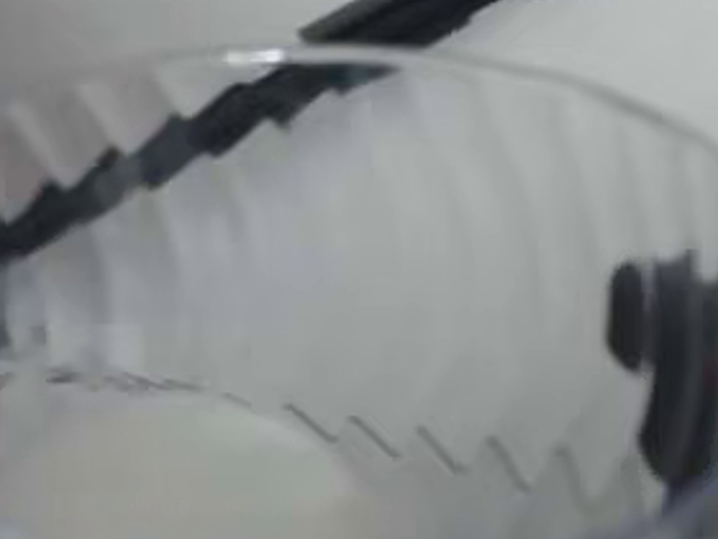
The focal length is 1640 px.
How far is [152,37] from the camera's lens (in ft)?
2.927

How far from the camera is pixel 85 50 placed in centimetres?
89.9

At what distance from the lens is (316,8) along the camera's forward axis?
87.7cm

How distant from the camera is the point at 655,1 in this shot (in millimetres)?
849

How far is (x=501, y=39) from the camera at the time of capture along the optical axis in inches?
33.83

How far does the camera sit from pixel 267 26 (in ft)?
2.893
